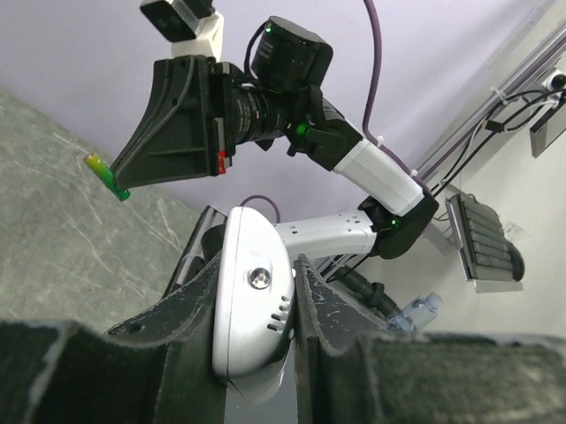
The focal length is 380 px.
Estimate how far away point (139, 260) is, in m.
0.60
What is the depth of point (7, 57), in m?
0.71
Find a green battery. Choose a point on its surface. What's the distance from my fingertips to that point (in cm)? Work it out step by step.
Where the fingertips would meet: at (266, 259), depth ~ 14.9 cm
Green battery: at (94, 162), depth ~ 27.2 cm
Ahead = object depth - fingertip depth = 27.2 - 14.9 = 12.3 cm
Right of the fingertips ~ -12.9 cm
Down from the fingertips ~ -5.4 cm
Straight-line distance = sqrt(ahead**2 + right**2 + down**2) = sqrt(12.3**2 + (-12.9)**2 + (-5.4)**2) = 18.6 cm
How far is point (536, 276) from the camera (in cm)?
110.4
